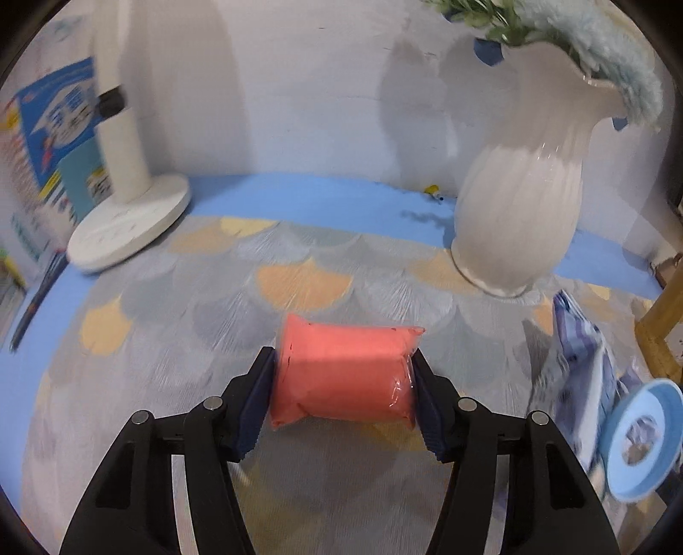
Q: Pixel (538,249) vs pixel (444,70): is the first one nearer the camera?
A: Yes
Q: Which has more distance from the camera: pixel (320,337) or pixel (354,205)?
A: pixel (354,205)
Q: Which has the larger distance to the camera, pixel (390,129) or pixel (251,460)?
A: pixel (390,129)
Q: What depth does the camera see pixel (267,196) at? Use centimetres.
A: 24.5
Q: Distance of pixel (444,70) relative to pixel (267,196)? Use centimetres.
A: 22.2
Q: How far would I have to move to get from pixel (251,460) to pixel (320,337) in a straight line? Use centimetres.
A: 6.5
